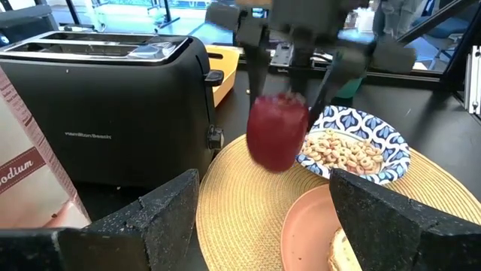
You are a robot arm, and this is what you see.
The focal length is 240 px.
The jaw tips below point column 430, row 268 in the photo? no
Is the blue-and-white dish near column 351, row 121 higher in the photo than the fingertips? yes
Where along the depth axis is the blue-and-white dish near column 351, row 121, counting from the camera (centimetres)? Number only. 42.5
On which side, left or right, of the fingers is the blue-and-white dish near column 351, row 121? right
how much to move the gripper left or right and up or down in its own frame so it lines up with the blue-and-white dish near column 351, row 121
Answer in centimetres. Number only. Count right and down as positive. 17.8, 6.3
